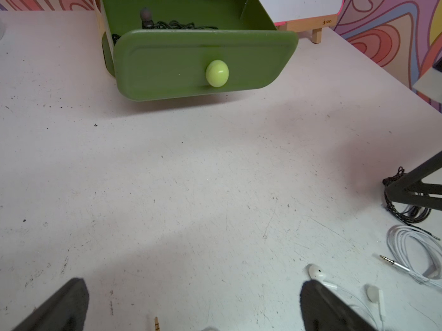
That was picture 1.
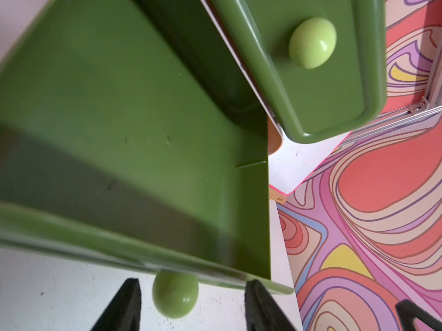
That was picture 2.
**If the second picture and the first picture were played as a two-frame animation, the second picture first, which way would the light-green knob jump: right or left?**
left

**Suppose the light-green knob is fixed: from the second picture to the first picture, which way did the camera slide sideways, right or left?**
right

